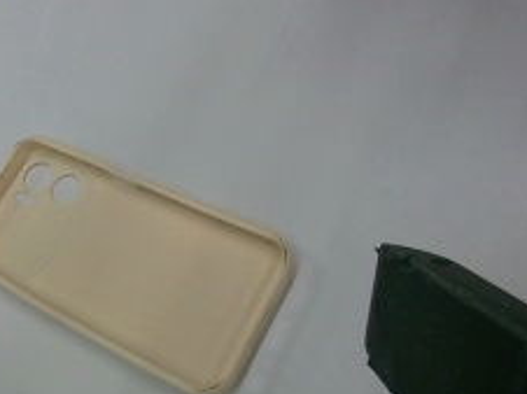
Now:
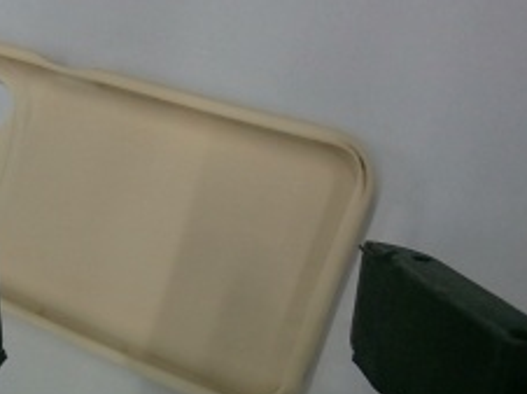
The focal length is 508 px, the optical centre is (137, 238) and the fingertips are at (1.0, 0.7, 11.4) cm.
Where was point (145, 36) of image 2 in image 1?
[172, 165]
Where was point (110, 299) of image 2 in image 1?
[119, 314]
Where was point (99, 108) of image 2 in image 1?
[135, 201]
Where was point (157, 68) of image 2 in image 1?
[175, 184]
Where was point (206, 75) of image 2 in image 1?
[203, 192]
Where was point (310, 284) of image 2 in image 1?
[246, 322]
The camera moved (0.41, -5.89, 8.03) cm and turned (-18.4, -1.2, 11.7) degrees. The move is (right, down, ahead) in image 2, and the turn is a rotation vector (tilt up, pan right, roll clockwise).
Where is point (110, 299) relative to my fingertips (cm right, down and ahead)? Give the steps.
In image 1: (119, 314)
Lens distortion: small
Corrected for the turn = (119, 314) rotated by (18.4, 1.2, -11.7) degrees = (129, 152)
Disparity in y = 152 - 299 = -147 px
Pixels from centre = 152 - 238 = -86 px
Depth = (focal length * move down - pixels from centre * move ahead) / disparity = (508 * (-5.89) - (-86) * 8.03) / (-147) = (-2992.12 - (-690.58)) / (-147) = -2301.54 / (-147) = 15.7 cm
Right of the camera = (x - centre x) * depth / focal length = (110 - 137) * 15.7 / 508 = -0.8 cm
Down from the camera = (y - centre y) * depth / focal length = (299 - 238) * 15.7 / 508 = 1.9 cm
From the fingertips = (right, down, depth) - fingertips = (-0.8, 1.9, 15.7) - (1.0, 0.7, 11.4) = (-1.8, 1.2, 4.3) cm
Between the fingers? no
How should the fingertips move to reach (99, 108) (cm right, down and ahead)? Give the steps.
In image 1: (135, 201)
Lens distortion: small
Corrected for the turn = (135, 201) rotated by (18.4, 1.2, -11.7) degrees = (120, 28)
Disparity in y = 28 - 108 = -80 px
Pixels from centre = 28 - 238 = -210 px
Depth = (focal length * move down - pixels from centre * move ahead) / disparity = (508 * (-5.89) - (-210) * 8.03) / (-80) = (-2992.12 - (-1686.3)) / (-80) = -1305.82 / (-80) = 16.3 cm
Right of the camera = (x - centre x) * depth / focal length = (99 - 137) * 16.3 / 508 = -1.2 cm
Down from the camera = (y - centre y) * depth / focal length = (108 - 238) * 16.3 / 508 = -4.2 cm
From the fingertips = (right, down, depth) - fingertips = (-1.2, -4.2, 16.3) - (1.0, 0.7, 11.4) = (-2.2, -4.9, 4.9) cm
Between the fingers? no
